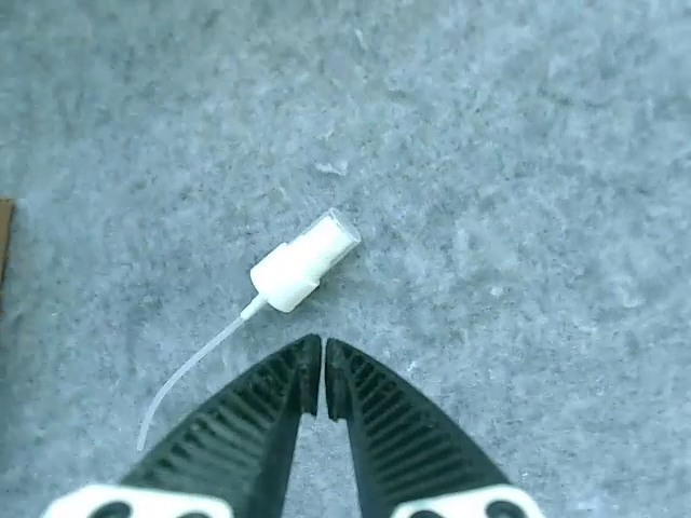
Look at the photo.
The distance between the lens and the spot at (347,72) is 18.5cm.
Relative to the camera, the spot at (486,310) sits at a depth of 18.1cm.
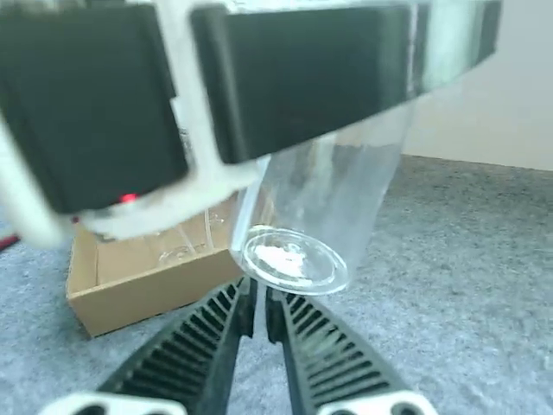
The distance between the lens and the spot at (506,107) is 37.4cm.
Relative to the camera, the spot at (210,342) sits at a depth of 9.6cm.
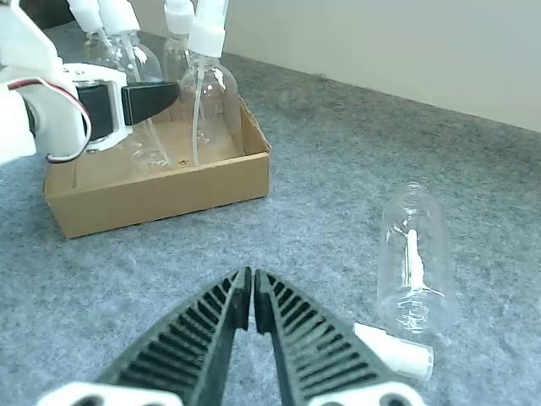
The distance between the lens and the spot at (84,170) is 32.6cm.
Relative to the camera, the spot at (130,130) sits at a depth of 24.5cm.
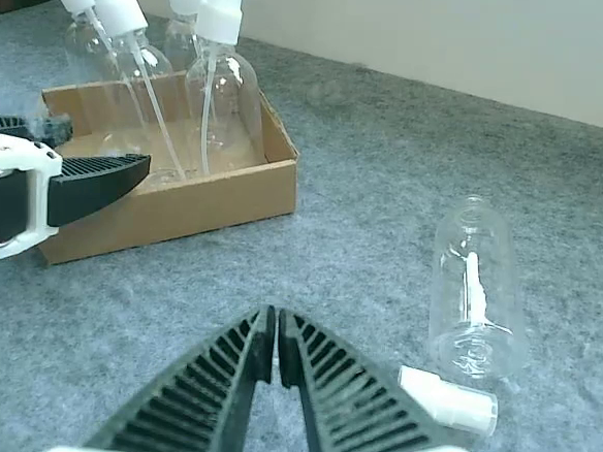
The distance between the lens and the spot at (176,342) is 23.1cm.
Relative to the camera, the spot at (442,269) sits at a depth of 26.5cm.
